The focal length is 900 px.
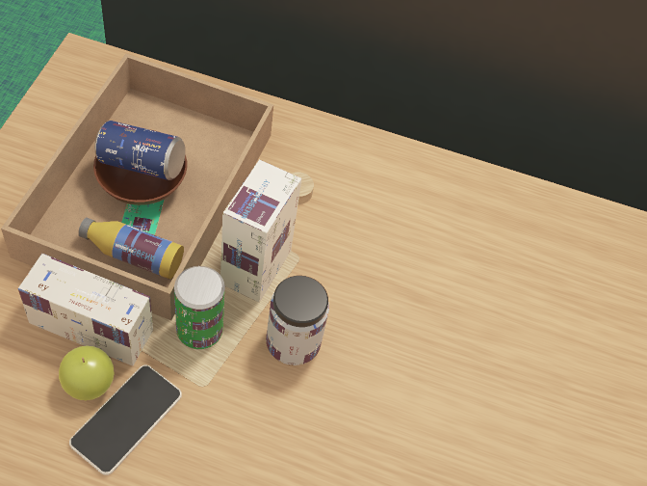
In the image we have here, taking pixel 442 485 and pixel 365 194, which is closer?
pixel 442 485

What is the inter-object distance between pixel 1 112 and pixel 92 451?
165.4 centimetres

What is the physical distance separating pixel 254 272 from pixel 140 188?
266 millimetres

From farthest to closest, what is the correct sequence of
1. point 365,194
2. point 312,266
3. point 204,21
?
point 204,21 → point 365,194 → point 312,266

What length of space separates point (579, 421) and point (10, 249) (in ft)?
2.756

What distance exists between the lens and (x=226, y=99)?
144.7 centimetres

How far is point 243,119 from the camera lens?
4.824 ft

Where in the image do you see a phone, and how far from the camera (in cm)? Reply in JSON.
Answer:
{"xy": [125, 419], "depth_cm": 118.1}

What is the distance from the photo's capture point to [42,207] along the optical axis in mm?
1337

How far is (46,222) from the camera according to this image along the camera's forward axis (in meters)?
1.343

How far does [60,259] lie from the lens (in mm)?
1254

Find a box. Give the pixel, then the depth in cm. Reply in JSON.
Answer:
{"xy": [259, 229], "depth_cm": 116.5}

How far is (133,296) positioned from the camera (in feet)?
3.886

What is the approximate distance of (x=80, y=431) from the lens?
1165 millimetres

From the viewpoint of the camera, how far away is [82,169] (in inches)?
55.32

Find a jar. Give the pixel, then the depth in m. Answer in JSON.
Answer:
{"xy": [297, 320], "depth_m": 1.162}

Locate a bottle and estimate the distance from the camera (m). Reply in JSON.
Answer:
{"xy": [134, 246], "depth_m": 1.279}

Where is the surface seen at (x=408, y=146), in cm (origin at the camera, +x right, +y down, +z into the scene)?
(14.2, -16.1, 151.2)

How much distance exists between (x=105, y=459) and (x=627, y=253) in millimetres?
851

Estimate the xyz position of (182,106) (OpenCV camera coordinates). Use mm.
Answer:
(-236, -228, 1499)
